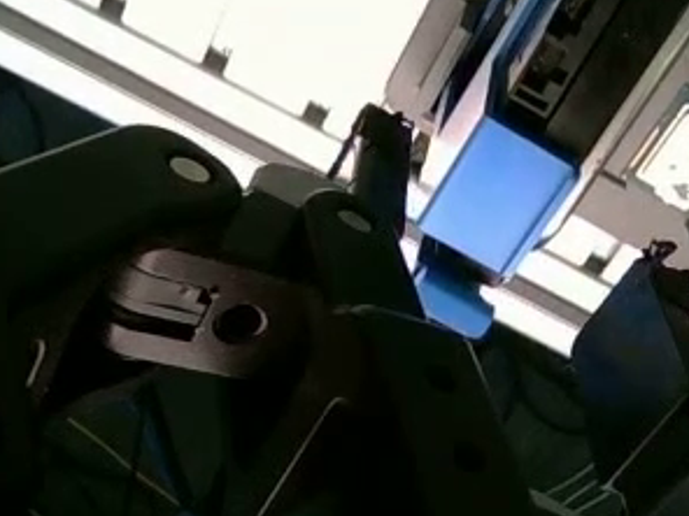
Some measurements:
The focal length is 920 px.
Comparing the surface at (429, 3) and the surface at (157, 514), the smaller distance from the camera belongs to the surface at (429, 3).
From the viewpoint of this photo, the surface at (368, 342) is nine centimetres away.
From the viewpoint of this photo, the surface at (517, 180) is seventeen centimetres away.
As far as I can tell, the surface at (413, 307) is eleven centimetres from the camera.
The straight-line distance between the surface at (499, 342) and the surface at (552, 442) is twenty centimetres.
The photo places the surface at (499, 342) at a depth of one hundred thirty centimetres.
